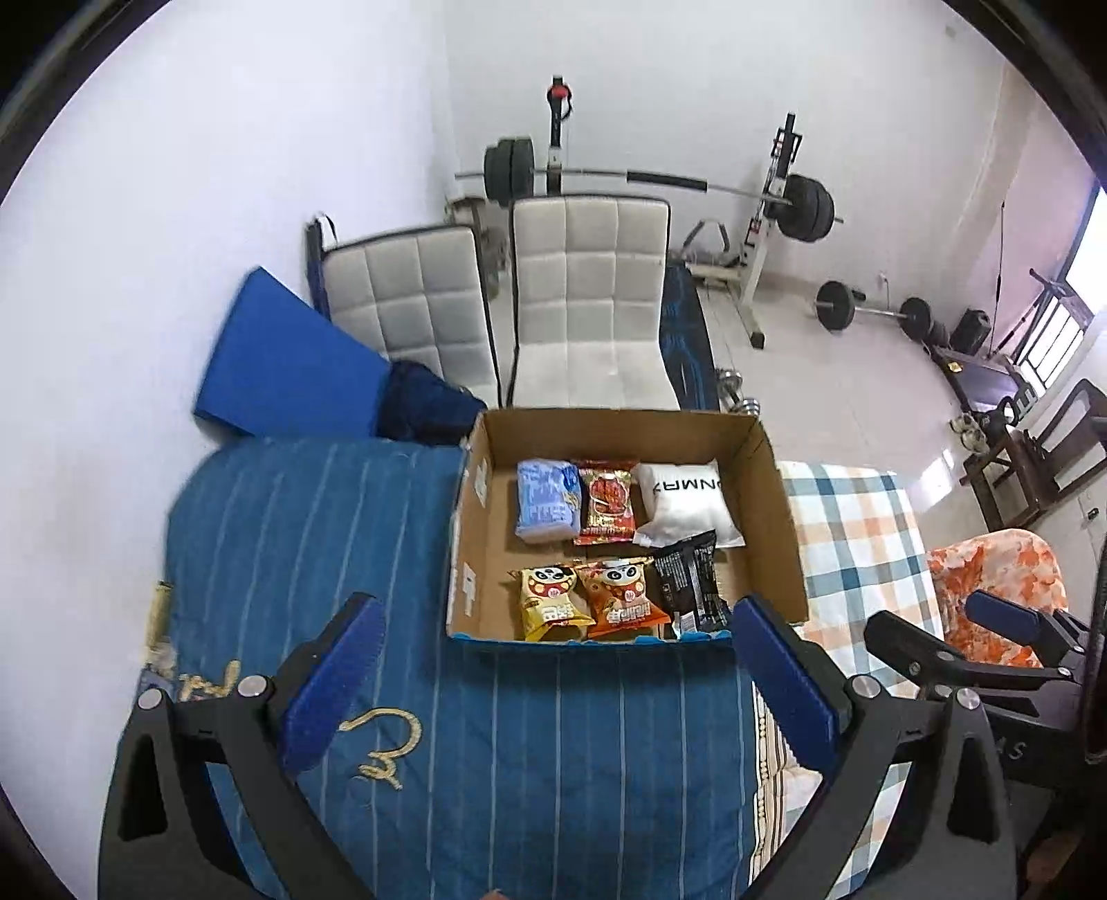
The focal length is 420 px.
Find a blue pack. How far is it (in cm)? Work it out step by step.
Pixel: (547, 482)
Edges: (548, 542), (549, 460)
Size in pixels = sqrt((549 - 548)**2 + (542 - 460)**2) = 82 px
Real size ~ 9.8 cm
Depth = focal length * real size / size in pixels = 420 * 9.8 / 82 = 50.2 cm
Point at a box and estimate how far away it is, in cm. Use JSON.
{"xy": [482, 604], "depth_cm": 45.5}
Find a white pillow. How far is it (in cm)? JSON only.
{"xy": [682, 498], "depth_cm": 45.7}
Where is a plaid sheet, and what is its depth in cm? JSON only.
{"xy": [863, 554], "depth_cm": 47.1}
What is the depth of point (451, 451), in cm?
57.4
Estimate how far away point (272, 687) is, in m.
0.065
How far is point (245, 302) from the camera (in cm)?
54.7
